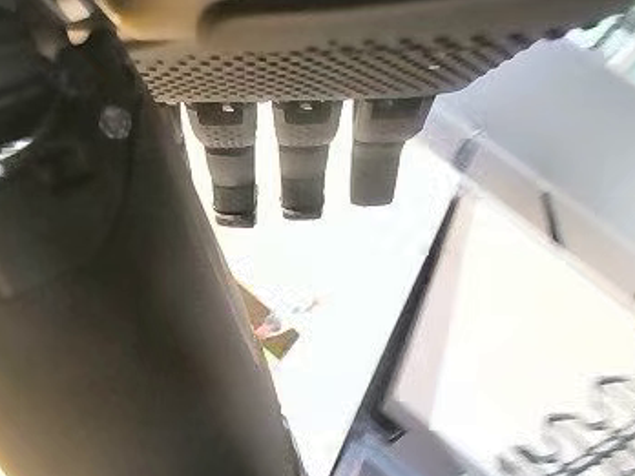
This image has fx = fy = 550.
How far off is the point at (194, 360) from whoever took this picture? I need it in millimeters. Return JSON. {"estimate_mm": 65}
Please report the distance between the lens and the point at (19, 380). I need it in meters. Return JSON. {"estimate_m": 0.057}
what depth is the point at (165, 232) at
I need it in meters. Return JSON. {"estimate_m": 0.060}
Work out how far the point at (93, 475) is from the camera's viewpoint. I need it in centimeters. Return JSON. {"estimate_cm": 6.5}
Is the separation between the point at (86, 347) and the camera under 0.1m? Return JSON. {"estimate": true}
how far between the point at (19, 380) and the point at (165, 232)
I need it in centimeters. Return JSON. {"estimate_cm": 2.3}
